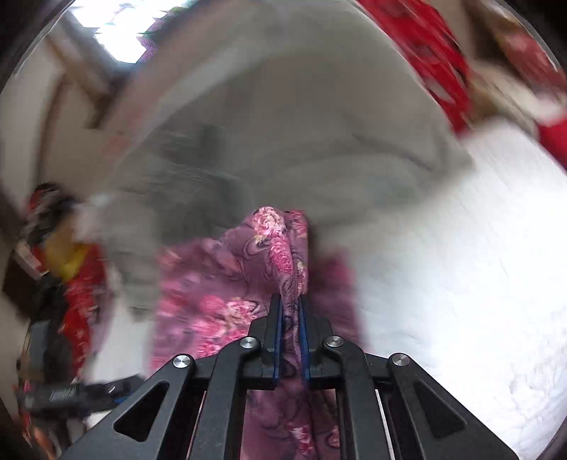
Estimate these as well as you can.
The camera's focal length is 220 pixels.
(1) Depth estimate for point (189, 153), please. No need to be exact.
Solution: I'd say 20 centimetres.
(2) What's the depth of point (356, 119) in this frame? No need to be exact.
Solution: The depth is 15 centimetres.
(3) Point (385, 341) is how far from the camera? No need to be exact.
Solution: 13 centimetres.
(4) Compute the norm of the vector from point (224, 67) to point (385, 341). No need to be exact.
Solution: It comes to 26 centimetres.
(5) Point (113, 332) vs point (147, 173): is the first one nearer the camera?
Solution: Nope.
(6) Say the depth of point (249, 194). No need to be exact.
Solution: It's roughly 20 centimetres from the lens.
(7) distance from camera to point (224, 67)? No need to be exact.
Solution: It's 14 centimetres away.
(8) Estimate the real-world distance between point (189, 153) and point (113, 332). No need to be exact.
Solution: About 53 centimetres, straight-line.
